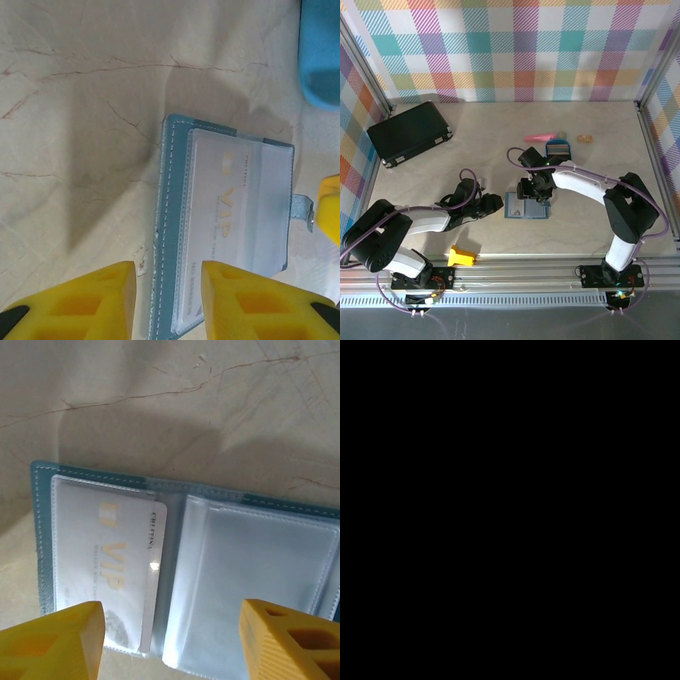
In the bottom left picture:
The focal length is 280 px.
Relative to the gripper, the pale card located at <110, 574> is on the left.
